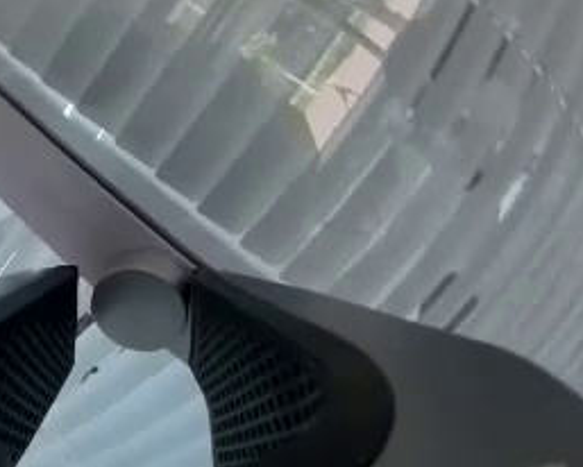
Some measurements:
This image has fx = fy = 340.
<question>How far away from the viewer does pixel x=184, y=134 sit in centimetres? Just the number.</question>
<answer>10.4</answer>
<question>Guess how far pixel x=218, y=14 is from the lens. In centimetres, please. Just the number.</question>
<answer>9.3</answer>
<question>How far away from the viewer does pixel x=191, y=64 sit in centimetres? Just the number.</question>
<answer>9.6</answer>
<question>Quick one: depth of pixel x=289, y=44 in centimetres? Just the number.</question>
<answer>10.2</answer>
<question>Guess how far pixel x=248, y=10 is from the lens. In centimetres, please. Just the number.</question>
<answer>9.4</answer>
